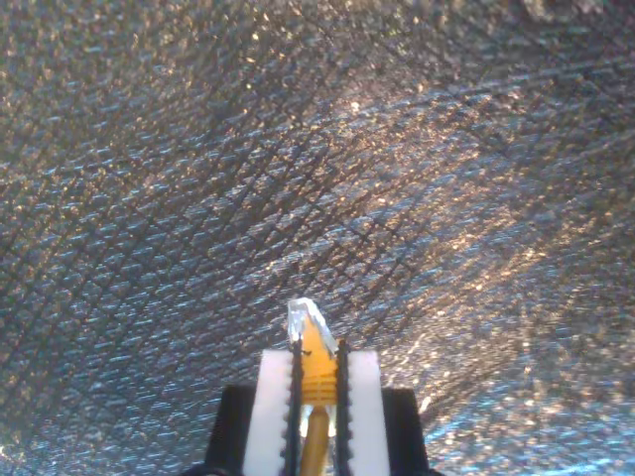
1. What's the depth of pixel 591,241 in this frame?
26.4 cm
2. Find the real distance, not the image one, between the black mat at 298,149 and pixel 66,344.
13.6 cm
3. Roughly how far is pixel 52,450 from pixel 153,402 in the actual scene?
5.5 cm
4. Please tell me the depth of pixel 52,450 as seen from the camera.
28.4 cm
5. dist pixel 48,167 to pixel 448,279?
17.9 cm
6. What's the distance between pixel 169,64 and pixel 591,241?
19.5 cm
